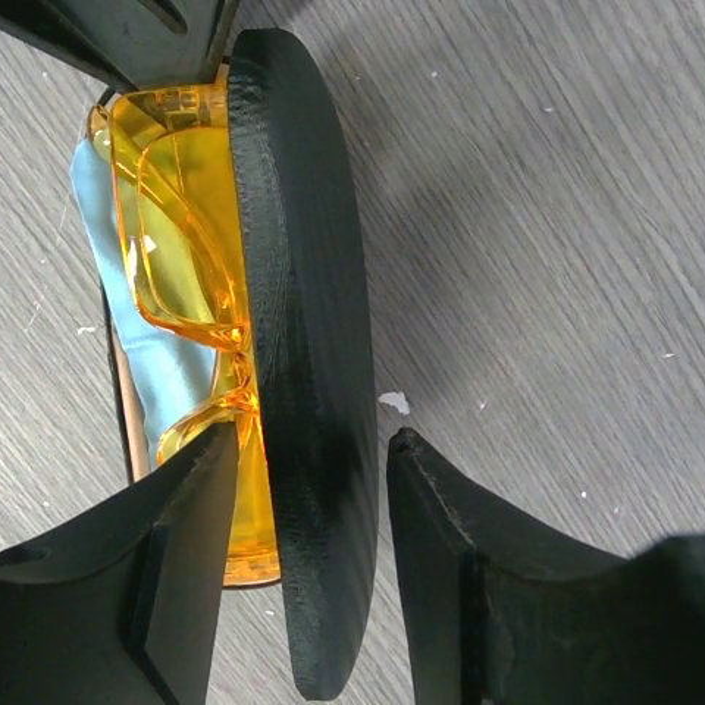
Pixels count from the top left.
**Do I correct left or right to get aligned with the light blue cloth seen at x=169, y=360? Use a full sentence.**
To line up with the light blue cloth seen at x=169, y=360, the gripper must shift left.

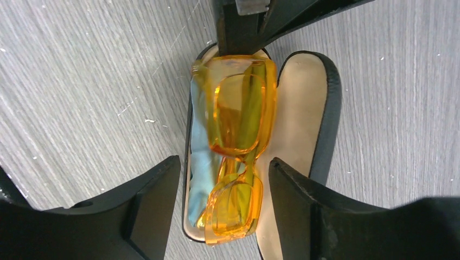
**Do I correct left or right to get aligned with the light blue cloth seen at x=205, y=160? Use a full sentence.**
To line up with the light blue cloth seen at x=205, y=160, the gripper must shift left.

